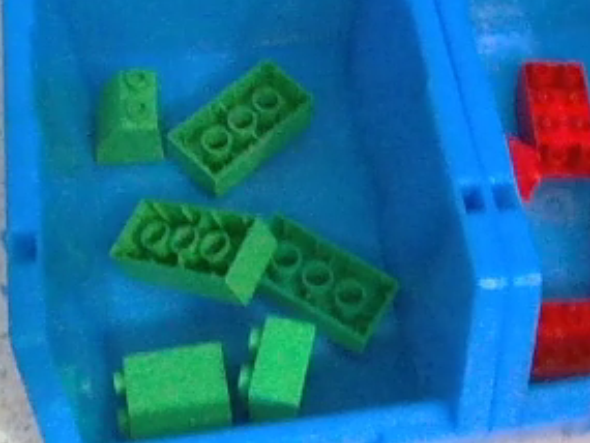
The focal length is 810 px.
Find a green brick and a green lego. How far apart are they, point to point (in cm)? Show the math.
Green brick: at (313, 278), depth: about 34.9 cm
Green lego: at (257, 112), depth: about 37.2 cm
Difference in the image plane: about 8.2 cm
Depth difference = 37.2 - 34.9 = 2.3 cm
Straight-line distance = sqrt(difference in the image plane^2 + depth difference^2) = sqrt(8.2^2 + 2.3^2) = 8.5 cm
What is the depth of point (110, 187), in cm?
37.1
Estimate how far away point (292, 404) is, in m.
0.298
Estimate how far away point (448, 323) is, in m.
0.287
